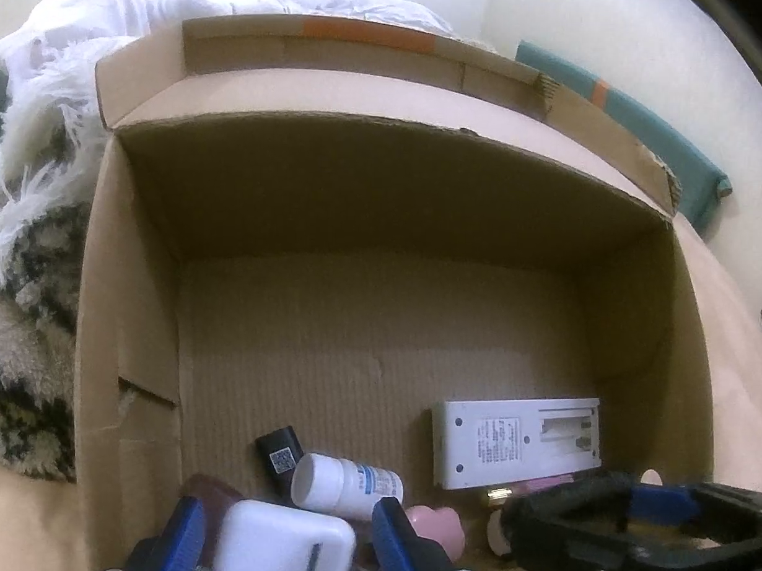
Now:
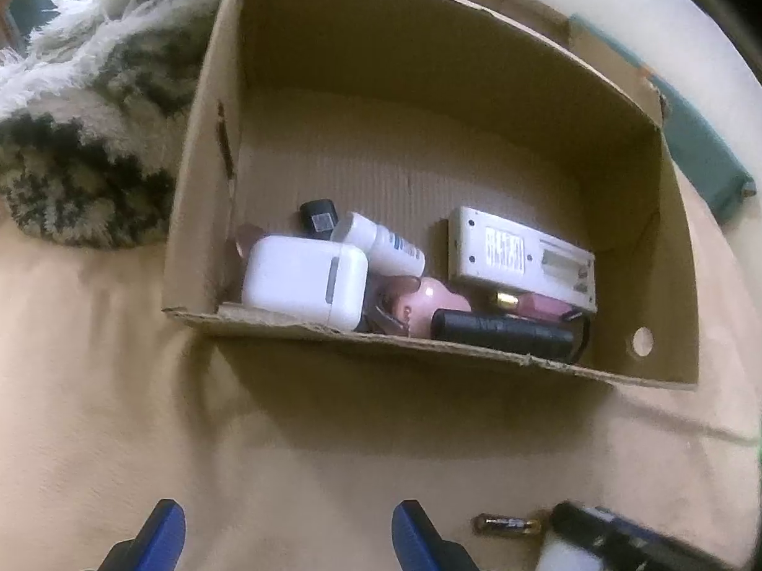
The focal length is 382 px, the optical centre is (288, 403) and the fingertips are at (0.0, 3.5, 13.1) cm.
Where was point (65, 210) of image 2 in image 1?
[11, 442]
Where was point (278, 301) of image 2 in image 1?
out of view
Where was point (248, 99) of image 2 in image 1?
[178, 286]
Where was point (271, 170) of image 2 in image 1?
[216, 386]
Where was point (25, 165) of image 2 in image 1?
out of view
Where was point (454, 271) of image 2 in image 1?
[439, 480]
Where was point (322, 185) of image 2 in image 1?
[277, 397]
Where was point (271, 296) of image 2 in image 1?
out of view
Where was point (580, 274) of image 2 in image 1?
[582, 425]
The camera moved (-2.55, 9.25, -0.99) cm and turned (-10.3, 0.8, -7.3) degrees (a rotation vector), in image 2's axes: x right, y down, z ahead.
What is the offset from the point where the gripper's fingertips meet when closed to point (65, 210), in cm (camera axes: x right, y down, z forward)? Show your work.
Same point in image 1: (11, 442)
Lens distortion: too large to triangulate
Depth by eye ≈ 19.3 cm
Right of the camera ≈ -14.4 cm
Down from the camera ≈ -12.5 cm
Offset = (right, down, depth) - fingertips = (-14.4, -12.5, 19.3) - (0.0, 3.5, 13.1) = (-14.4, -16.0, 6.2) cm
Between the fingers? no
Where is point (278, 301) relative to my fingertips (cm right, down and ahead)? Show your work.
Same point in image 1: out of view, so can't triangulate
Depth by eye ≈ 16.1 cm
Right of the camera = (x - centre x) * depth / focal length = (278 - 288) * 16.1 / 382 = -0.4 cm
Down from the camera = (y - centre y) * depth / focal length = (301 - 403) * 16.1 / 382 = -4.3 cm
Offset = (right, down, depth) - fingertips = (-0.4, -4.3, 16.1) - (0.0, 3.5, 13.1) = (-0.4, -7.8, 3.0) cm
Between the fingers? no
